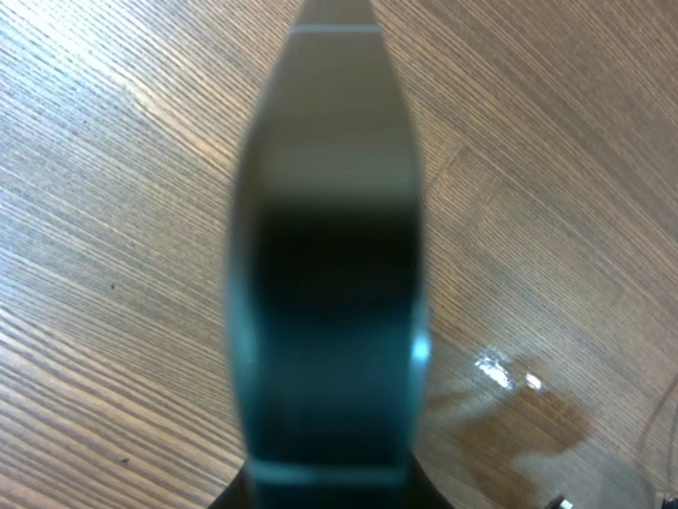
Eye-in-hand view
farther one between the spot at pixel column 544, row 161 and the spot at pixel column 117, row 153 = The spot at pixel column 544, row 161.
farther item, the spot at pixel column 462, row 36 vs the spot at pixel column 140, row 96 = The spot at pixel column 462, row 36.
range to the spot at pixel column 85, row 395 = 10 inches.
